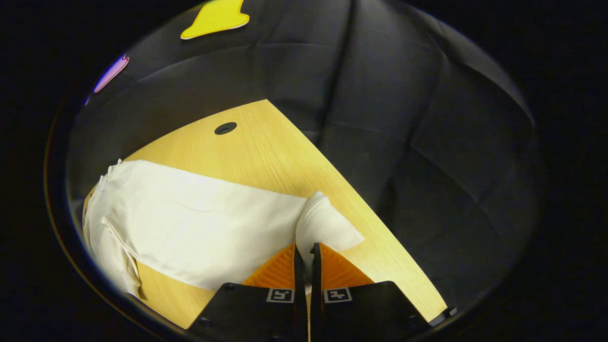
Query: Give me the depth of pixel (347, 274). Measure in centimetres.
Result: 8.3
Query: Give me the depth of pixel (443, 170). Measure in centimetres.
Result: 35.9
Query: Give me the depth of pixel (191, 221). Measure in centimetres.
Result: 16.5
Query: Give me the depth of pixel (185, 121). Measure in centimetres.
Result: 37.3
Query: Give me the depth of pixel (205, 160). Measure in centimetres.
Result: 26.9
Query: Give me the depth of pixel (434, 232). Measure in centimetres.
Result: 39.4
